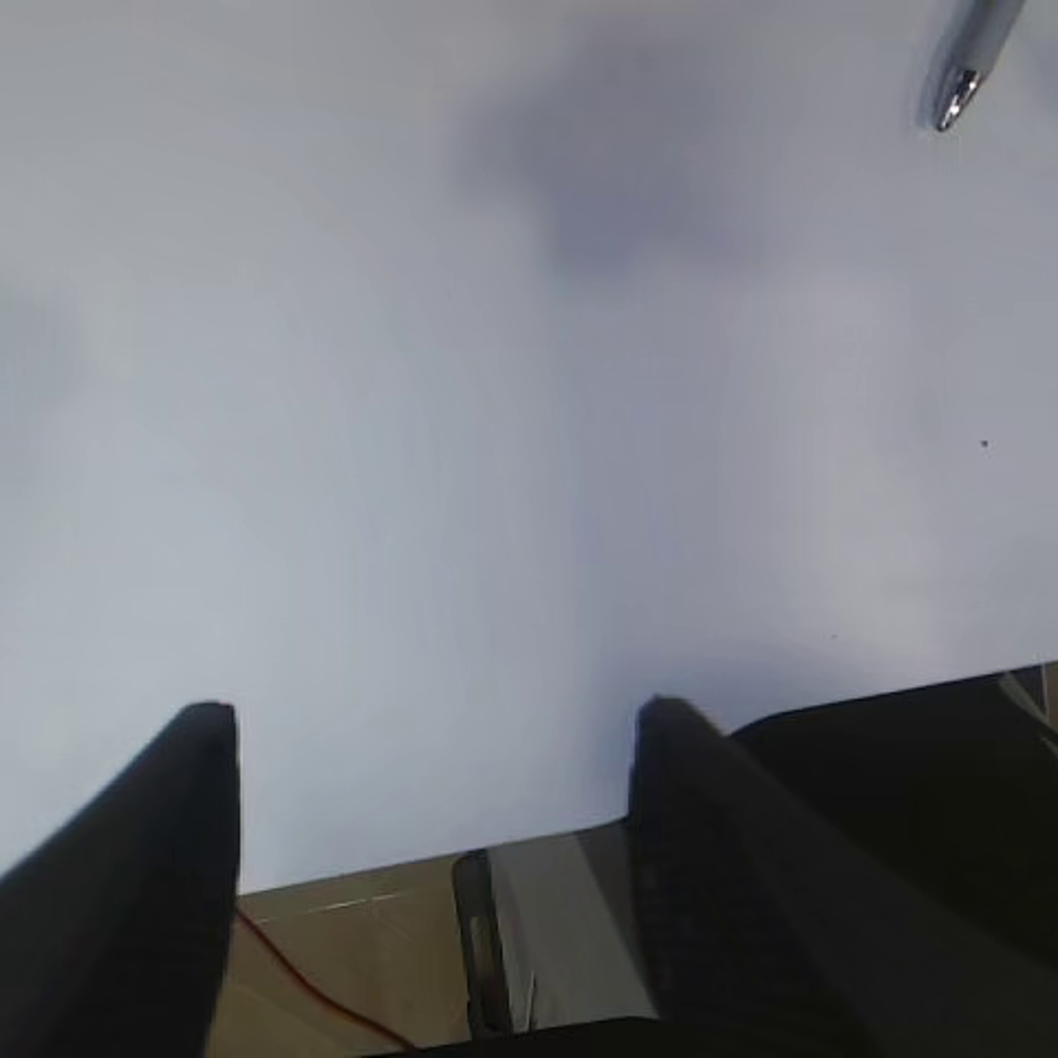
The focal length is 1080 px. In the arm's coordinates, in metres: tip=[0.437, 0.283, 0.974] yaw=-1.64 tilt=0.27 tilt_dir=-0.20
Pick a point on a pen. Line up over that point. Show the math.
Pen: pixel (979, 42)
Where the gripper would land: (400, 532)
Gap right in the image ≈ 0.158 m
Gap up in the image ≈ 0.139 m
Image right, in the arm's axes = (cos(yaw), sin(yaw)) = (cos(-1.64), sin(-1.64)) = (-0.069, -0.998)
Image up, in the arm's axes = (-sin(yaw), cos(yaw)) = (0.998, -0.069)
Move = gap right * image right + gap up * image up = 0.158 * (-0.069, -0.998) + 0.139 * (0.998, -0.069) = (0.128, -0.167) m
Target = tip + move = (0.437, 0.283) + (0.128, -0.167) = (0.565, 0.116) m
Length of the move = sqrt(0.128^2 + (-0.167)^2) = 0.210 m
Lined up already (within 0.02 m)? 0.210 >= 0.02, so no
